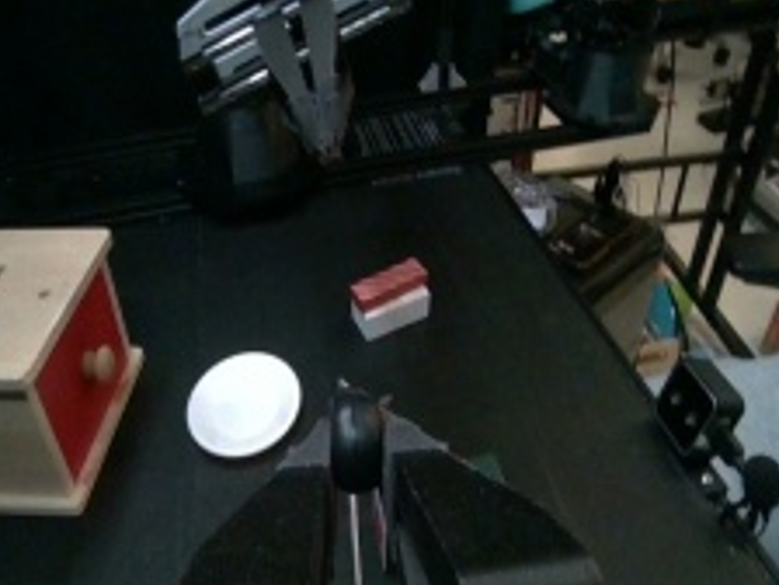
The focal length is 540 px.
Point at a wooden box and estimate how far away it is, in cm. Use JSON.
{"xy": [5, 370], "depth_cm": 35.3}
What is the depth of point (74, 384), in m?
0.415
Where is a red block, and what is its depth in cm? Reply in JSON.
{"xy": [391, 294], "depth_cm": 52.5}
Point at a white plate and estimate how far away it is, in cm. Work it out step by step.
Position in the image: (241, 405)
Endpoints: (189, 405), (300, 405)
Size in pixels = 300 - 189 = 111 px
Actual size ≈ 9.8 cm
Depth = focal length · actual size / size in pixels = 540 · 9.8 / 111 = 47.7 cm
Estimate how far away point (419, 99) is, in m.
0.881
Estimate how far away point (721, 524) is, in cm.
38.7
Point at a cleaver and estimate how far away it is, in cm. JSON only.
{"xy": [352, 454], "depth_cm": 12.3}
